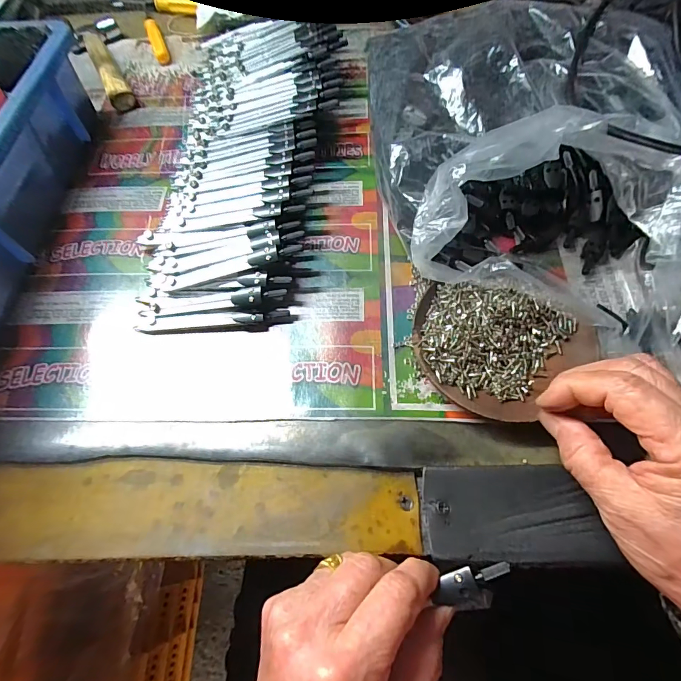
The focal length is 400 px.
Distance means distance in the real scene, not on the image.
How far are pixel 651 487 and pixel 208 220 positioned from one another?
32.5cm

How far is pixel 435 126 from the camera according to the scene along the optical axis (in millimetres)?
320

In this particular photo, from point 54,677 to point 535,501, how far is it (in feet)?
1.802

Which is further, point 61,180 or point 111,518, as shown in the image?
point 61,180

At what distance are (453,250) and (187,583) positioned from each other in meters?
0.771

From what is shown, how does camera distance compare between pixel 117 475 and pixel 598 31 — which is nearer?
pixel 117 475

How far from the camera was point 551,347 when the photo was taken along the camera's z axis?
267 mm

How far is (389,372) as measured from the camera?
0.898 feet

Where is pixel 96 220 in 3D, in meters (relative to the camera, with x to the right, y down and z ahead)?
(-0.212, -0.104, 0.345)

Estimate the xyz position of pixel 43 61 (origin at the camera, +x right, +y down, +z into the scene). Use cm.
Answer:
(-24.4, -22.9, 32.6)

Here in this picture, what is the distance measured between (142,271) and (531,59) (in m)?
0.363

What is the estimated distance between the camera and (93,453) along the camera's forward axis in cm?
25.5

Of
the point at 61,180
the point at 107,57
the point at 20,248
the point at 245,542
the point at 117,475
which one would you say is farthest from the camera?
the point at 107,57

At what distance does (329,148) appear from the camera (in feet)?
1.234

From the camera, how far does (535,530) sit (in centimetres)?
22.1

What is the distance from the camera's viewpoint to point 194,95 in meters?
0.415

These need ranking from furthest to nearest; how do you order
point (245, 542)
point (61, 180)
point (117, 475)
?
point (61, 180)
point (117, 475)
point (245, 542)

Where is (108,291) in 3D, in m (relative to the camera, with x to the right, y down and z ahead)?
(-0.185, -0.039, 0.316)

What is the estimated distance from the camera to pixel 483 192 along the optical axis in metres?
0.317

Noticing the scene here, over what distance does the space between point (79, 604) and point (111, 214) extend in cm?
46.0

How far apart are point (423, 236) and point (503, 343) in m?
0.088

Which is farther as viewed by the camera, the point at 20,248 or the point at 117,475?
the point at 20,248

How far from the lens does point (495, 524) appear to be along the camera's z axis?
0.223 m
